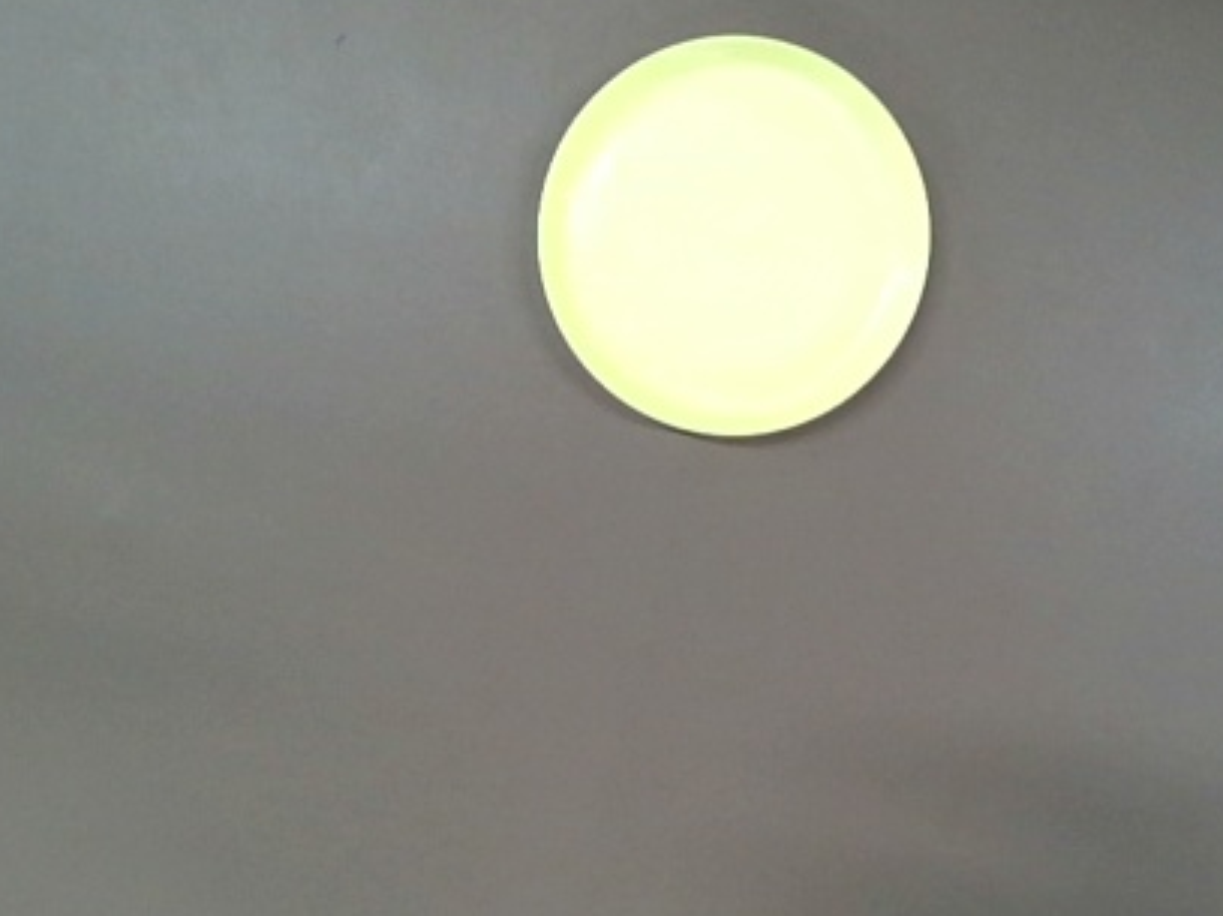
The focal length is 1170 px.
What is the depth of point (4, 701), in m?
0.600
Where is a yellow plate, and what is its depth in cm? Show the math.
Pixel: (734, 235)
Endpoints: (734, 37), (734, 436)
Span in the image = 436 - 37 = 399 px
Physical span: about 18.7 cm
Depth = focal length * physical span / span in the image = 1170 * 18.7 / 399 = 54.8 cm
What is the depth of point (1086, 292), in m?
0.563
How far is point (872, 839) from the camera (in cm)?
59.6
